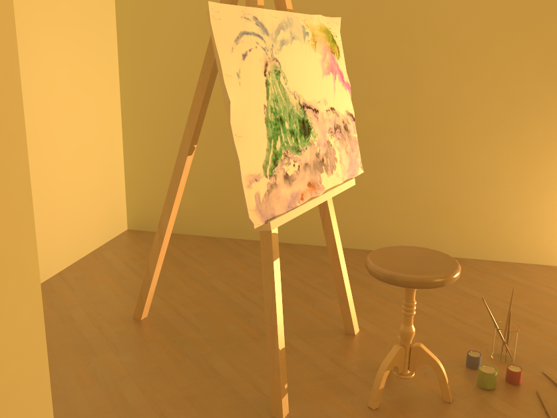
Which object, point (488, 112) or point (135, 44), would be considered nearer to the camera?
point (488, 112)

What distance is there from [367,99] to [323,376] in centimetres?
191

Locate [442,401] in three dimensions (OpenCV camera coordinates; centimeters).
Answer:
(63, 74, 228)

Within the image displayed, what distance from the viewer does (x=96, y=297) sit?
3163 mm

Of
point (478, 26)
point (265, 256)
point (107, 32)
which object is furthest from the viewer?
point (107, 32)

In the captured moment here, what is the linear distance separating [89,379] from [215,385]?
1.68 ft

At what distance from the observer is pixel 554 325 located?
292 centimetres

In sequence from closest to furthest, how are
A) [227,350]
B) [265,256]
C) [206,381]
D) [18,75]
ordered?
[18,75] → [265,256] → [206,381] → [227,350]

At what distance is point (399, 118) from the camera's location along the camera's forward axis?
3.70 meters

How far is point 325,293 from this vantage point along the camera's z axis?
128 inches

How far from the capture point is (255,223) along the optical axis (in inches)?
74.8

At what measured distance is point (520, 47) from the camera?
11.3 feet

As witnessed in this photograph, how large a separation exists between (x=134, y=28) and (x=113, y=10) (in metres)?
0.18

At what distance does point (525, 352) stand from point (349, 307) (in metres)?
0.80

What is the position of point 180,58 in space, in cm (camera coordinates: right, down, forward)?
(-65, -100, 391)

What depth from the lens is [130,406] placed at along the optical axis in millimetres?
2213

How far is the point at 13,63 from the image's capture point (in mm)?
861

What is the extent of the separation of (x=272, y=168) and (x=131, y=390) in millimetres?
1052

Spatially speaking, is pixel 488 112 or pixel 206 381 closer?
pixel 206 381

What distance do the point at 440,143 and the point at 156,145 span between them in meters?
1.91

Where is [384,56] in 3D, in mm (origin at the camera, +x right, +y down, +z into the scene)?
(650, -934, 3622)

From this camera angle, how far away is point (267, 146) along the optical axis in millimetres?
2035

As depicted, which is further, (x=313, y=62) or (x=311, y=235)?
(x=311, y=235)
